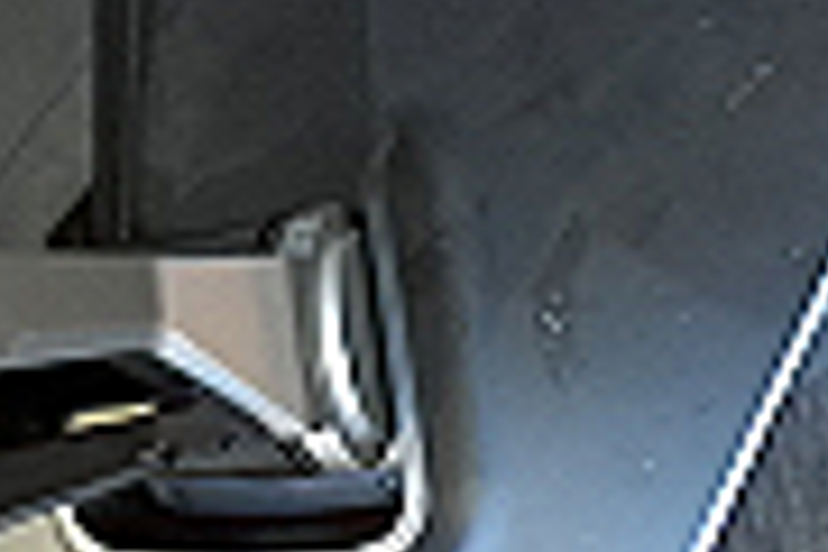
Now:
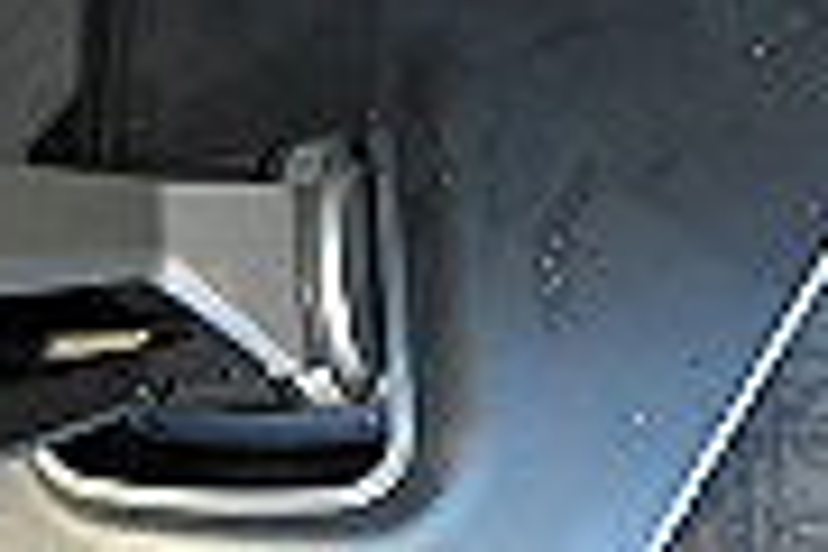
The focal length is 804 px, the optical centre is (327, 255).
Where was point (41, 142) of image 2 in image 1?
[60, 227]
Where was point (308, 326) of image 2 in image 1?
[310, 388]
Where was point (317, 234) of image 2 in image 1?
[317, 300]
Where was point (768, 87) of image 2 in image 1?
[745, 133]
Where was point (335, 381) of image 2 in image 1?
[344, 444]
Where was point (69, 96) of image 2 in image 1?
[87, 184]
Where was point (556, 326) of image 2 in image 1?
[562, 378]
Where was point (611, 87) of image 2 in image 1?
[595, 144]
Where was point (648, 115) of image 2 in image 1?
[633, 168]
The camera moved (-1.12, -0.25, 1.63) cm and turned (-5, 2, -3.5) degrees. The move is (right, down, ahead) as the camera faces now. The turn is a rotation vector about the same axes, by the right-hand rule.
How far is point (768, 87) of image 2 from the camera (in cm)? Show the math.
Match in image 1: (745, 133)
Lens distortion: small
Without the rotation = (745, 133) rotated by (5, -2, 3.5) degrees = (725, 88)
Disparity in x = 725 - 768 = -43 px
Pixels from centre = 725 - 327 = 398 px
Depth = (focal length * move right - pixels from centre * move ahead) / disparity = (804 * (-1.12) - 398 * 1.63) / (-43) = (-900.48 - 648.74) / (-43) = -1549.22 / (-43) = 36.0 cm
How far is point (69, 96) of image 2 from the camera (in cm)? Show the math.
Match in image 1: (87, 184)
Lens distortion: small
Without the rotation = (87, 184) rotated by (5, -2, 3.5) degrees = (60, 96)
Disparity in x = 60 - 69 = -9 px, too small to triangulate
Depth: about 48.5 cm
